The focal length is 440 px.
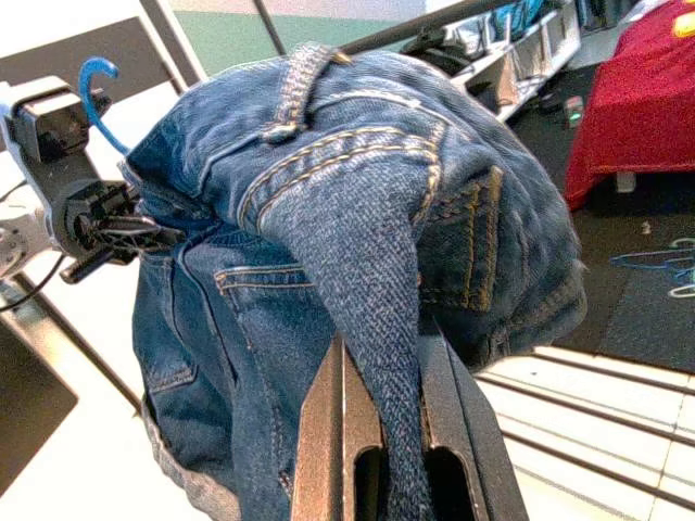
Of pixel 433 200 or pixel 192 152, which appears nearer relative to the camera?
pixel 433 200

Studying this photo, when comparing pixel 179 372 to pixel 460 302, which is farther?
pixel 179 372

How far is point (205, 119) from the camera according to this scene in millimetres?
151

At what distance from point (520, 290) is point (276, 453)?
0.095 meters

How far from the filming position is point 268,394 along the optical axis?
147 mm

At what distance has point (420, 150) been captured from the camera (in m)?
0.094

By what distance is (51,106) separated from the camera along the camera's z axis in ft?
1.018

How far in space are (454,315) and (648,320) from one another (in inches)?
45.62

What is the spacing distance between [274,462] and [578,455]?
0.933 meters

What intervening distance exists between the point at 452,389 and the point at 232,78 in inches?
4.95

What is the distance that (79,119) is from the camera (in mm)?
324

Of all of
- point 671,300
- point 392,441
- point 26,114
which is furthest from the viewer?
point 671,300

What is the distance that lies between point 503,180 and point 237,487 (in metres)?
0.144

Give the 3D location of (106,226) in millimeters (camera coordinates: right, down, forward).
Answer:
(-165, -20, 304)

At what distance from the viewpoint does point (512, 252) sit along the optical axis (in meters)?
0.110

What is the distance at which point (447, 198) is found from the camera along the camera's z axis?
0.317 ft

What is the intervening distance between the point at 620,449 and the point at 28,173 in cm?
103.1

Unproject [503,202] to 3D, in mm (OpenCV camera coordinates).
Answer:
(37, -12, 103)

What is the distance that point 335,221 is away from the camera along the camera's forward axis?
8.2 cm

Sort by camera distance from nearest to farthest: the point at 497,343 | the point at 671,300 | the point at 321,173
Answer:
the point at 321,173 < the point at 497,343 < the point at 671,300

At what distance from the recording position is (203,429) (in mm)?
317

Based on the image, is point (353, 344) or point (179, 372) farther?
point (179, 372)

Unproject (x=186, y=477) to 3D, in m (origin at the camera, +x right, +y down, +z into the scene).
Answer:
(-0.118, 0.164, 0.325)
